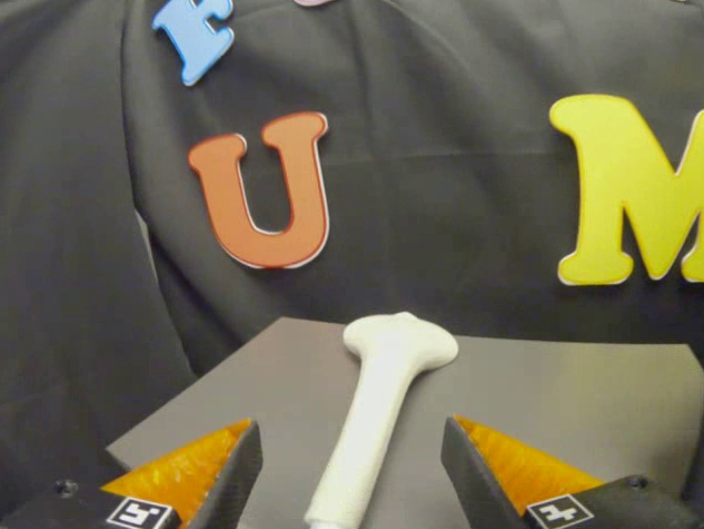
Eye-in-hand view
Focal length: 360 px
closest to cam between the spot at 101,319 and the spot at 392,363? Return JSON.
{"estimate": "spot at 392,363"}

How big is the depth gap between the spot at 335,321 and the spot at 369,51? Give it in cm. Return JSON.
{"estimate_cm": 18.3}

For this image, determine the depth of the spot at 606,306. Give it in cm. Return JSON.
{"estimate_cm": 44.0}

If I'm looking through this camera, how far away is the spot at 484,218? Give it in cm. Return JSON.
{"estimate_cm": 47.5}

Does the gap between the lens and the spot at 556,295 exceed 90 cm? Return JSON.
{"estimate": false}

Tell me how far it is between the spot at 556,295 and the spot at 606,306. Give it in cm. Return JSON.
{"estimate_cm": 9.1}

